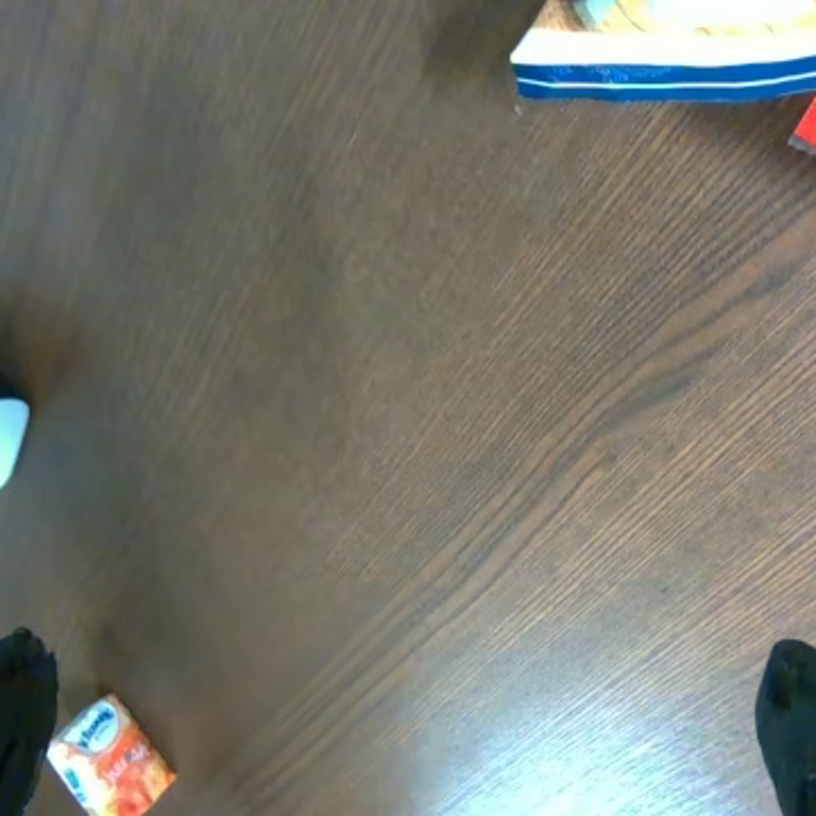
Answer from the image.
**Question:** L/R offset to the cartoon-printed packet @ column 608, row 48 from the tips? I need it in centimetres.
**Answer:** right: 5.4

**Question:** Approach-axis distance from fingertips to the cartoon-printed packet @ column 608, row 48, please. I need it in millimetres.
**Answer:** 145

